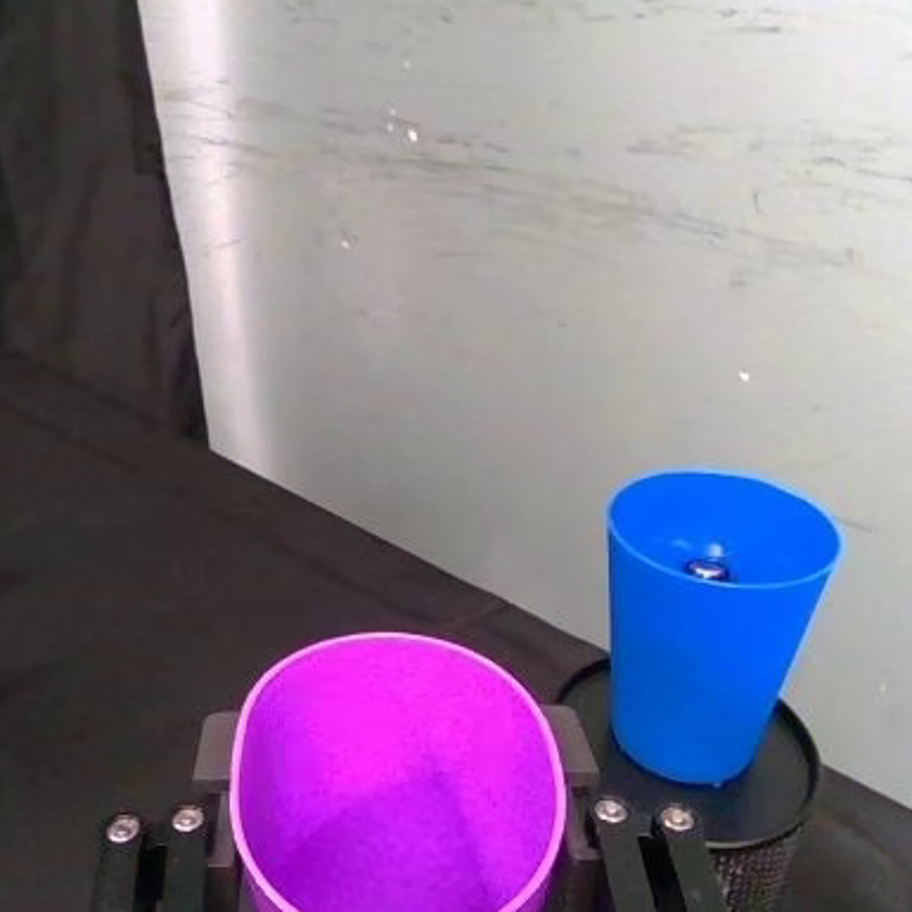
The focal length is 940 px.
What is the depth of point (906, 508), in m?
0.634
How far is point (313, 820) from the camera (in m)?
0.169
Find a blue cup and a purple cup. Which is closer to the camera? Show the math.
Blue cup: pixel (718, 557), depth ≈ 29.8 cm
Purple cup: pixel (399, 778), depth ≈ 16.9 cm
Depths: 16.9 < 29.8
Answer: purple cup
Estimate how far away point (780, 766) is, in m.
0.290
